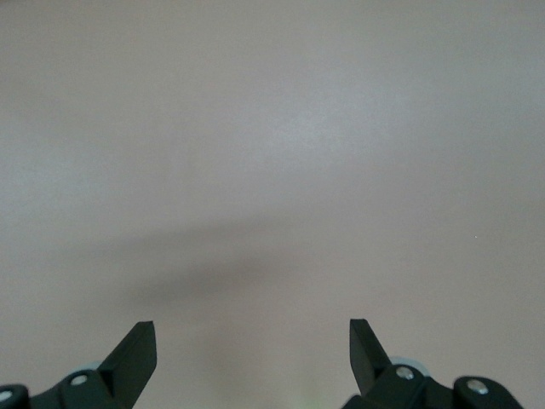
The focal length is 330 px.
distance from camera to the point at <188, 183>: 65.0 cm
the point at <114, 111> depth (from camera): 63.0 cm
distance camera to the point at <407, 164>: 63.7 cm
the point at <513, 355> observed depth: 67.3 cm
